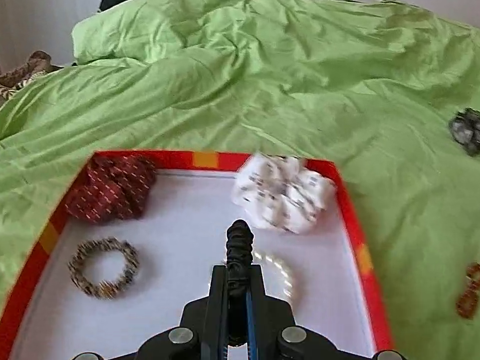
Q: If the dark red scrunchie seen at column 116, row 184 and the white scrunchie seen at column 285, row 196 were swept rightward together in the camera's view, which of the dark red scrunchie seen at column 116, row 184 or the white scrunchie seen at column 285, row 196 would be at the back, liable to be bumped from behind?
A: The dark red scrunchie
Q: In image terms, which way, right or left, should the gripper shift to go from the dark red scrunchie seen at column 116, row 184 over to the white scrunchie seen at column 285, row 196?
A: Right
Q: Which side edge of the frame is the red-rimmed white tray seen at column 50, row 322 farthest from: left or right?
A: Right
